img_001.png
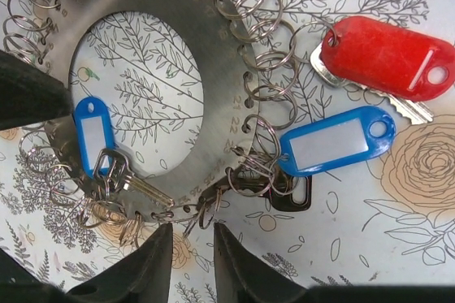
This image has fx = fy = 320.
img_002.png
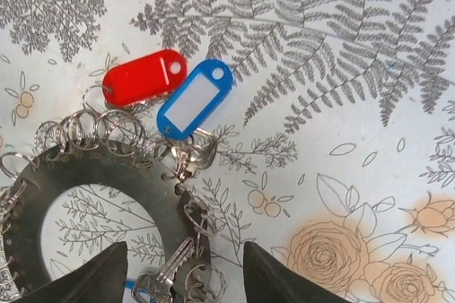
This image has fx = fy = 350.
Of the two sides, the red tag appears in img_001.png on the right.
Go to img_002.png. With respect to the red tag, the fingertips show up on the right side of the frame.
